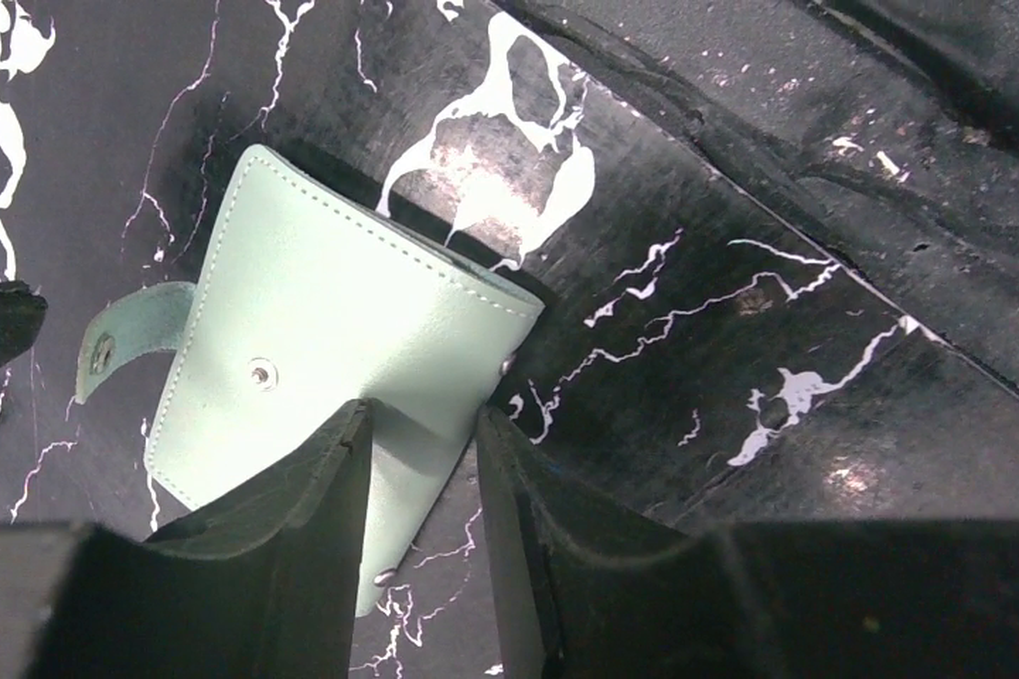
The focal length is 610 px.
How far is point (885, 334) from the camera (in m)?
0.118
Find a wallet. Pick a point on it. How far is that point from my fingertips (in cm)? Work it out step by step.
Where the fingertips would meet: pixel (422, 418), depth ≈ 14.9 cm
Wallet: pixel (336, 311), depth ≈ 14.3 cm
Ahead = object depth - fingertip depth = 14.3 - 14.9 = -0.6 cm
Right of the fingertips ≈ -2.0 cm
Down from the fingertips ≈ -2.5 cm
Distance = √(ahead² + right² + down²) = √((-0.6)² + (-2.0)² + (-2.5)²) = 3.3 cm
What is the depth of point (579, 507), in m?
0.084
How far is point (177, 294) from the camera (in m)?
0.161
